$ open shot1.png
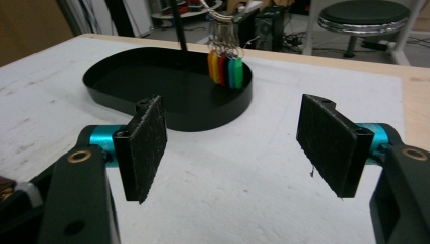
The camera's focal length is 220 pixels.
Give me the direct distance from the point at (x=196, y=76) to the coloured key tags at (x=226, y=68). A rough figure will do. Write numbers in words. Nine centimetres.
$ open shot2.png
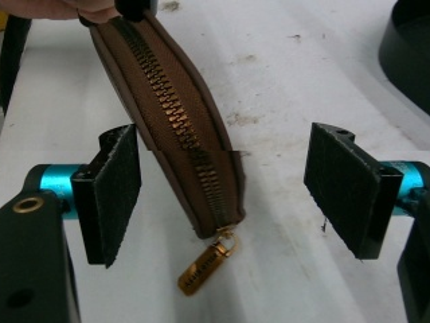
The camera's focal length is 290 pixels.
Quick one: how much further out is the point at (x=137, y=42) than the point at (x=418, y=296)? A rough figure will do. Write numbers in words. Six centimetres.
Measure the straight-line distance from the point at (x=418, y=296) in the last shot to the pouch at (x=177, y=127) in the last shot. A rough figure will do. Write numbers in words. Nine centimetres.
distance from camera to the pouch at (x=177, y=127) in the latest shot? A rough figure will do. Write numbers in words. Twelve centimetres.
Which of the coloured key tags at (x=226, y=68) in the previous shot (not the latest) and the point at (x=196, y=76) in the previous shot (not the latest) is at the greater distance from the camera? The point at (x=196, y=76) in the previous shot (not the latest).
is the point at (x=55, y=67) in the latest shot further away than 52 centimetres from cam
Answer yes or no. No.
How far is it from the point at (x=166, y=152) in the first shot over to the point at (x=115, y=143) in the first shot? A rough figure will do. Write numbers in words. Eighteen centimetres.
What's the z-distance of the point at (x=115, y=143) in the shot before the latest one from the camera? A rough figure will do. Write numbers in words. Seven centimetres.
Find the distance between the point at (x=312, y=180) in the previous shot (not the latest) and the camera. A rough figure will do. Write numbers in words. Twenty centimetres.
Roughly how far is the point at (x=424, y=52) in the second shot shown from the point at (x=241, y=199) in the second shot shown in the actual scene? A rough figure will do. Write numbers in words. Twenty centimetres.
